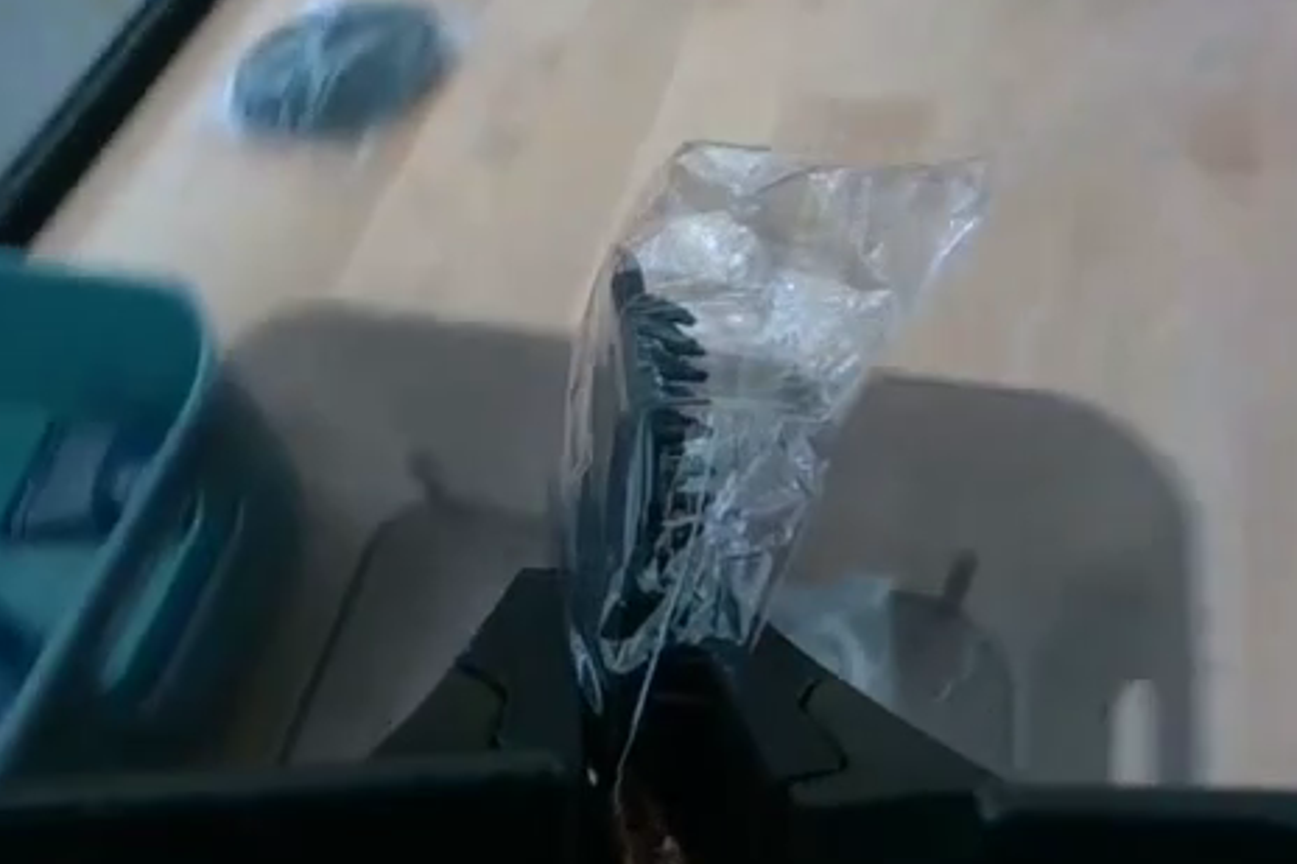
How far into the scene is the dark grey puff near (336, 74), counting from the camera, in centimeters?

It's roughly 35.7 centimeters from the lens.

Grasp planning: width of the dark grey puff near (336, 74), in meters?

Close to 0.050 meters.

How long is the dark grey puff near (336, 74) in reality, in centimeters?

Maybe 9.8 centimeters.

